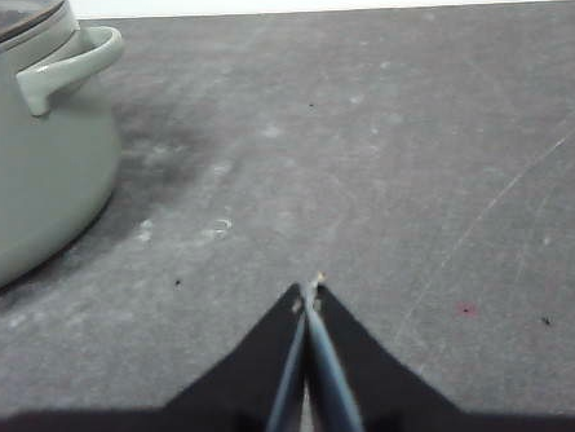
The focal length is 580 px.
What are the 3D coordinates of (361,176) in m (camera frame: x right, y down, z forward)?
(0.052, -0.028, 0.406)

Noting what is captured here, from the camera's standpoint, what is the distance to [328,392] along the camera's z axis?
3.83 inches

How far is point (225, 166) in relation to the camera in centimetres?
44.0

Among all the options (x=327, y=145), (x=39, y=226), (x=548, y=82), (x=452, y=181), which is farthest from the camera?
(x=548, y=82)

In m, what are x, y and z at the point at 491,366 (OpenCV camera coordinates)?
(0.091, 0.067, 0.263)

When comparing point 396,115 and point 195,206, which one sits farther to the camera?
point 396,115

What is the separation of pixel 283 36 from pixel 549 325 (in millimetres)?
493

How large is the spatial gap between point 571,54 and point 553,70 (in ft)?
0.14

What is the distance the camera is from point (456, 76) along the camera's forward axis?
526 millimetres

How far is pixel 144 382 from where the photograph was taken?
28.0 cm

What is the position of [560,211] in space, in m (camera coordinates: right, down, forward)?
(0.163, -0.003, 0.345)

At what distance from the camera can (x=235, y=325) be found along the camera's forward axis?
30.3cm

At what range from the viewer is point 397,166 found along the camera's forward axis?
41.0 centimetres

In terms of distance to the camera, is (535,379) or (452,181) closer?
(535,379)

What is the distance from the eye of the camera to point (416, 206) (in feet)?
1.21

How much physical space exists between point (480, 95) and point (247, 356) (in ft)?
1.46

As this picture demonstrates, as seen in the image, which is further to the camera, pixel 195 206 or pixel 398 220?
pixel 195 206

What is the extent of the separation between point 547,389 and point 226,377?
206 mm

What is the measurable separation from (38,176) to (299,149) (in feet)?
0.64

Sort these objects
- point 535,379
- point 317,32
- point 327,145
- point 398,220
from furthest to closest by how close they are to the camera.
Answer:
1. point 317,32
2. point 327,145
3. point 398,220
4. point 535,379

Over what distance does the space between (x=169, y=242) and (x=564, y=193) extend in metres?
0.25

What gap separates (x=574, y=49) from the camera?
541 millimetres

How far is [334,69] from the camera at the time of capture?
576mm
